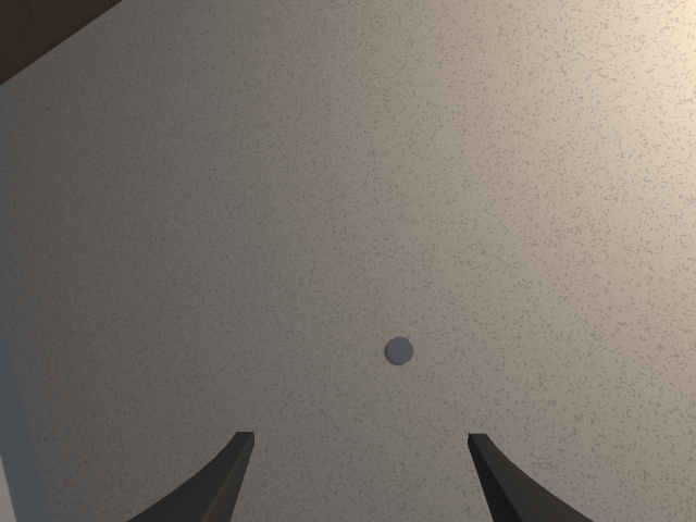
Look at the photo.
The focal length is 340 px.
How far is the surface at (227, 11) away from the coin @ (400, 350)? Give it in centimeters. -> It's about 42.1 cm.
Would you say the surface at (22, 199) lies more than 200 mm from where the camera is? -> Yes.
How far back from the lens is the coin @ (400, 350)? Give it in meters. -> It's about 0.313 m away.
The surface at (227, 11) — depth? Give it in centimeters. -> Its depth is about 39.2 cm.
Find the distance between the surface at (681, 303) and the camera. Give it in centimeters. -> Roughly 27.4 cm from the viewpoint.
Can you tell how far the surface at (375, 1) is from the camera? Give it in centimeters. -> The surface at (375, 1) sits about 35.6 cm away.
